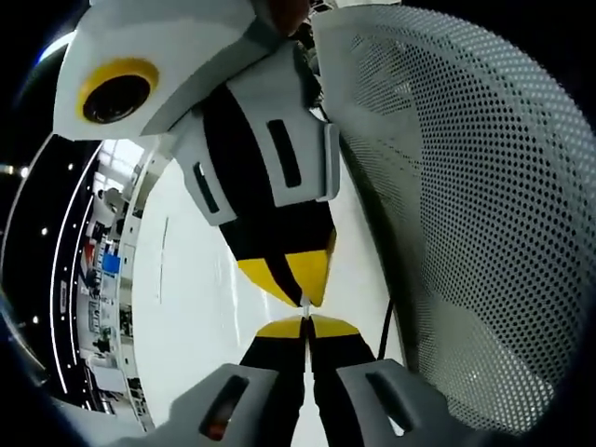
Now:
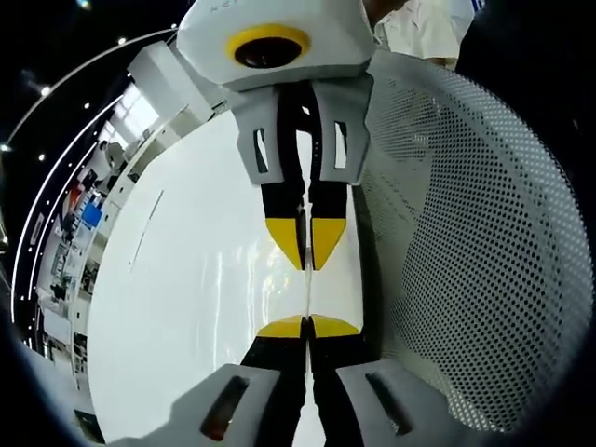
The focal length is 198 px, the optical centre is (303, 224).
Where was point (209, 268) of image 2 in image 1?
[228, 278]
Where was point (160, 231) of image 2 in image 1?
[176, 257]
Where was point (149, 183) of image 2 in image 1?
[153, 215]
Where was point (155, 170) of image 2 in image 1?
[155, 201]
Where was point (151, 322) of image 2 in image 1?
[191, 346]
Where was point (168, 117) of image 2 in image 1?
[152, 147]
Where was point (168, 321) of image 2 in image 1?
[206, 340]
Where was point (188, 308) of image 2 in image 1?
[220, 323]
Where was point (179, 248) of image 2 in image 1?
[196, 267]
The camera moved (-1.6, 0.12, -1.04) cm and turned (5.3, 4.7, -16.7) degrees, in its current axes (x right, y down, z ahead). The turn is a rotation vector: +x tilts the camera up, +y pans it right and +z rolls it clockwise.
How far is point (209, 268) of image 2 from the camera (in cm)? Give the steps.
Same point in image 1: (228, 278)
Lens distortion: too large to triangulate
Depth by eye ≈ 27.7 cm
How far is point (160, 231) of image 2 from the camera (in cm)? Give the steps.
Same point in image 1: (176, 257)
Lens distortion: too large to triangulate
Depth by eye ≈ 40.4 cm
